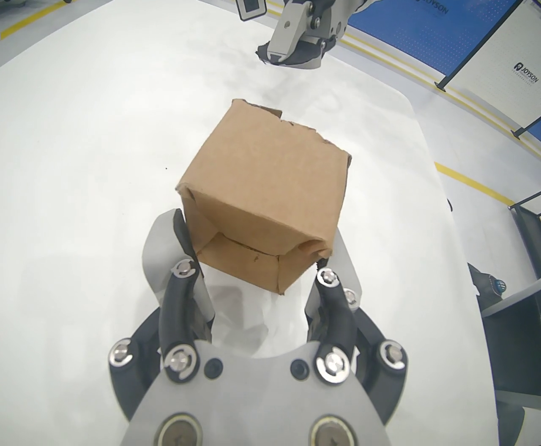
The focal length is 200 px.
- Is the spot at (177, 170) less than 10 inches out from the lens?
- yes
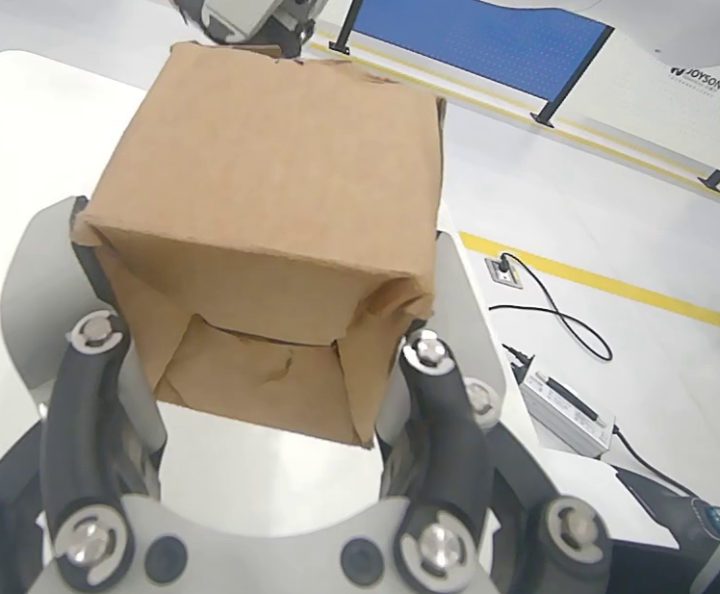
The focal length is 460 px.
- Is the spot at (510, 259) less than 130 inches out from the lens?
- yes
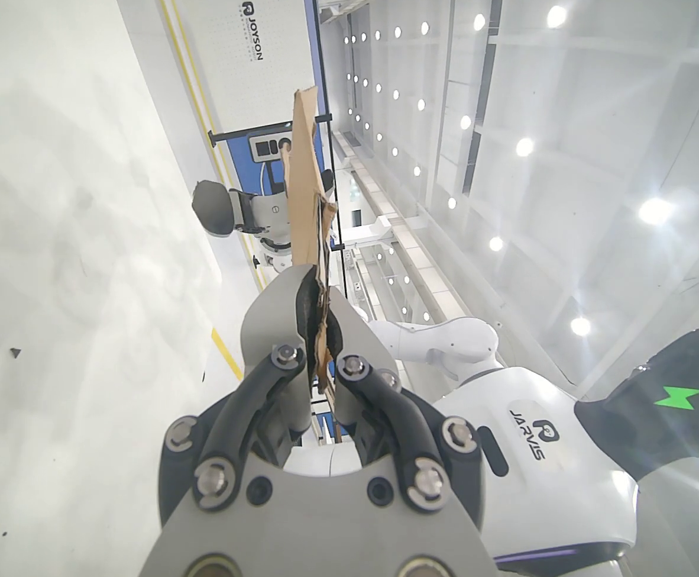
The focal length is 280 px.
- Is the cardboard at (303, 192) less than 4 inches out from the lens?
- no
